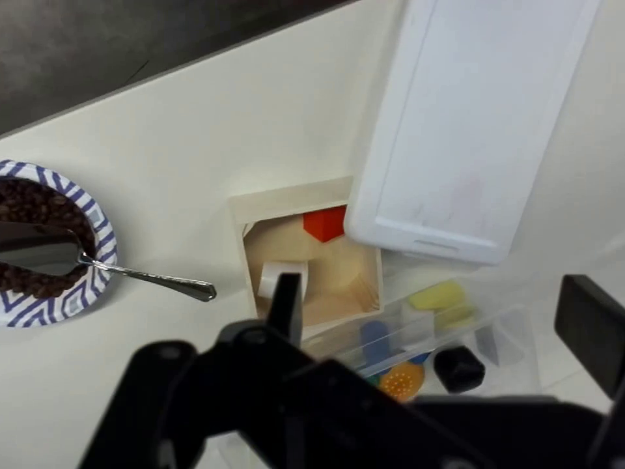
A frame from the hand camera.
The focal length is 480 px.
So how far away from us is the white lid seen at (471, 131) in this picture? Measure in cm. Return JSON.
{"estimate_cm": 45.4}
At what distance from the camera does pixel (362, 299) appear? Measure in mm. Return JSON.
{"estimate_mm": 504}
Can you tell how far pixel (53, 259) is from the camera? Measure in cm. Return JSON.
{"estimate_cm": 42.6}
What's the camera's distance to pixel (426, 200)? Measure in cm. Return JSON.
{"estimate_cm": 45.3}
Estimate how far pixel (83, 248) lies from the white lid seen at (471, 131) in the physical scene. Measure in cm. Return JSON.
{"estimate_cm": 37.3}
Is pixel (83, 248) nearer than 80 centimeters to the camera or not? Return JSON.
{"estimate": true}
